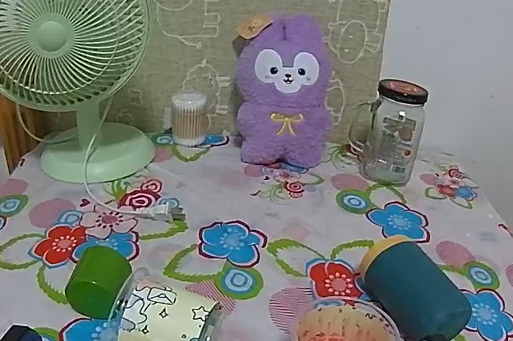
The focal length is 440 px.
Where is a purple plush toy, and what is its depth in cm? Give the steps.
Pixel: (284, 66)
Opposite edges: (240, 91), (326, 90)
Span in the image = sqrt((326 - 240)^2 + (91 - 90)^2) = 86 px
Physical span: about 12.4 cm
Distance = focal length * physical span / span in the image = 440 * 12.4 / 86 = 63.4 cm
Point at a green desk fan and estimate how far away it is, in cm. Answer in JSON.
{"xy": [58, 21], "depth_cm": 42.1}
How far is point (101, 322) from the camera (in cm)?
37.3
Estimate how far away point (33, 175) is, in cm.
58.9
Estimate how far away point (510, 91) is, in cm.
66.1
